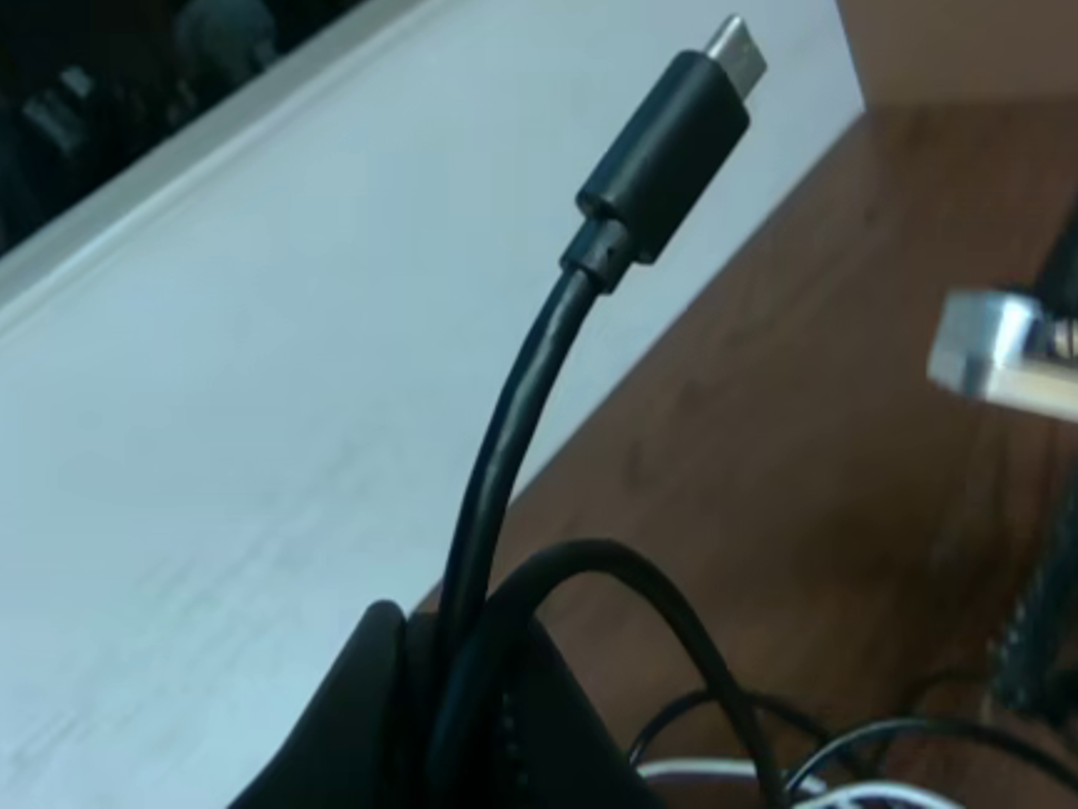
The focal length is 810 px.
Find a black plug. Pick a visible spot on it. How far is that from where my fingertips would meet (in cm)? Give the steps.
Where the fingertips would meet: pixel (445, 647), depth ≈ 9.5 cm
Black plug: pixel (678, 140), depth ≈ 9.6 cm
Forward = object depth - fingertip depth = 9.6 - 9.5 = 0.1 cm
Right of the fingertips ≈ 2.8 cm
Down from the fingertips ≈ -6.0 cm
Distance = √(forward² + right² + down²) = √(0.1² + 2.8² + (-6.0)²) = 6.6 cm
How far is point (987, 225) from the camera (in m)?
0.666
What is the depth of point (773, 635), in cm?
47.9
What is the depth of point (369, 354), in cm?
57.8
